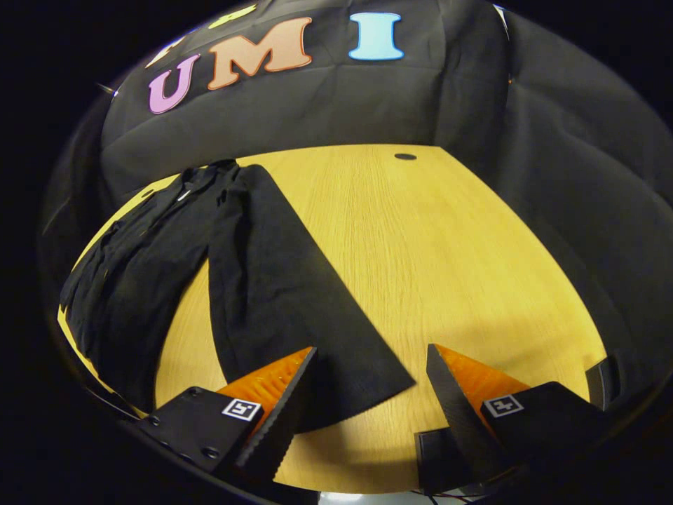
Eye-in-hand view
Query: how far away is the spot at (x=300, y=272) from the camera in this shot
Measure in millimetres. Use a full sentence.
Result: The spot at (x=300, y=272) appears at a camera distance of 237 millimetres.
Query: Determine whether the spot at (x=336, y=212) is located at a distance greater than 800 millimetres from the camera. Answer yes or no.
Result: No.
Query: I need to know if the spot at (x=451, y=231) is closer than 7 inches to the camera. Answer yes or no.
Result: No.
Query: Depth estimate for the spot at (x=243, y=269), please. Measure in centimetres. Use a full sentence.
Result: The camera is separated from the spot at (x=243, y=269) by 24.1 centimetres.
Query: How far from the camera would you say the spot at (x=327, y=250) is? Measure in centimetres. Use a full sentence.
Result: The depth of the spot at (x=327, y=250) is 26.5 centimetres.
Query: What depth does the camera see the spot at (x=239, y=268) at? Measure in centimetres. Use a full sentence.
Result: The camera sees the spot at (x=239, y=268) at a depth of 23.9 centimetres.
